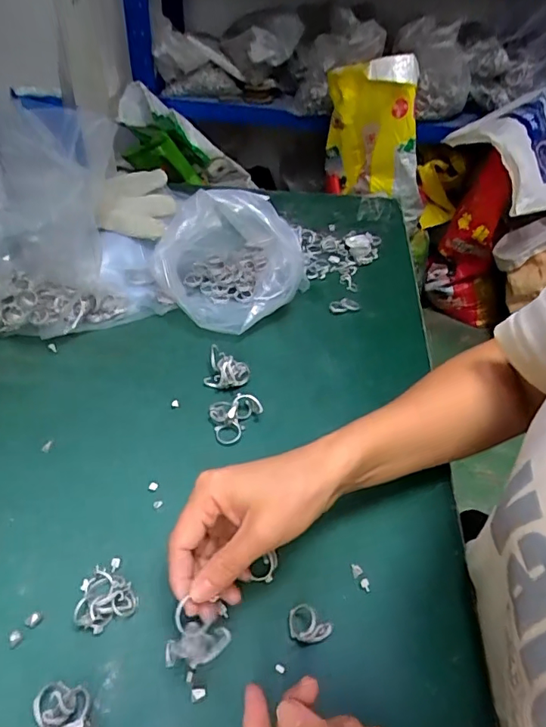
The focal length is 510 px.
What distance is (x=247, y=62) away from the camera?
1.596 metres

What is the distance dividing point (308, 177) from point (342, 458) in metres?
1.790

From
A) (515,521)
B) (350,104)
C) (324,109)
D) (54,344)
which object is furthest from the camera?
(324,109)

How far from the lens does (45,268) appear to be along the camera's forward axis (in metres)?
0.586

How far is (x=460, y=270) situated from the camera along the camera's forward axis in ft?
5.479

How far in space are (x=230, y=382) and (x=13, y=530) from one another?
0.211 meters

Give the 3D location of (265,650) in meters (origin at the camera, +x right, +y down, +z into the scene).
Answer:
(-0.005, 0.181, 0.321)

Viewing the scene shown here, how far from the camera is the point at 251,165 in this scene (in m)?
2.061

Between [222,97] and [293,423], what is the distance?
170.8 centimetres

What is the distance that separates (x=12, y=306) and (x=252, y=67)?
138.7 cm

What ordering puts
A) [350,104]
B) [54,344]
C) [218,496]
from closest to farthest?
[218,496] → [54,344] → [350,104]

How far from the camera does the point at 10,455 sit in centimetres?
42.9

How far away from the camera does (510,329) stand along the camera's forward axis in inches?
13.61

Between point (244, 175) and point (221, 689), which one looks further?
point (244, 175)

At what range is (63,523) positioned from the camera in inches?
15.21

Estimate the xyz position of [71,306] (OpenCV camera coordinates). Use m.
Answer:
(-0.217, -0.062, 0.548)

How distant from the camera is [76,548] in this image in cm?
36.9

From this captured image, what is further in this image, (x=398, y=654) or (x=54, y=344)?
(x=54, y=344)

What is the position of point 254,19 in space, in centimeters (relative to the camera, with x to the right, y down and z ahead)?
(-5.1, -94.3, 139.1)

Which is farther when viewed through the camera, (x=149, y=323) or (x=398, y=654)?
(x=149, y=323)

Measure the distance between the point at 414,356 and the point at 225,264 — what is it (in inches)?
10.12

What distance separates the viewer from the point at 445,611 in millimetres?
349

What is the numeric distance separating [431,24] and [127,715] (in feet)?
5.562
